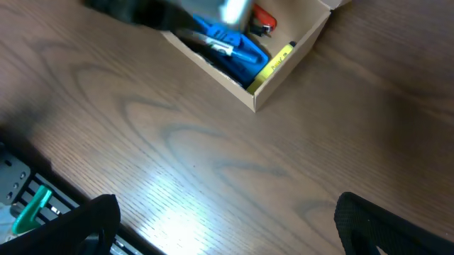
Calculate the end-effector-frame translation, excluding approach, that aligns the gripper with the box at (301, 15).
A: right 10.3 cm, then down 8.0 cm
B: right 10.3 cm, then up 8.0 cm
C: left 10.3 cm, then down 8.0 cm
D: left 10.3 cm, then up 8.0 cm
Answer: B
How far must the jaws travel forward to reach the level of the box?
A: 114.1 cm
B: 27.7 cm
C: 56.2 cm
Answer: B
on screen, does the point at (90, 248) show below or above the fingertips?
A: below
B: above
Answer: A
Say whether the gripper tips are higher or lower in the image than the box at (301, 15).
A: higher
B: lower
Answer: B
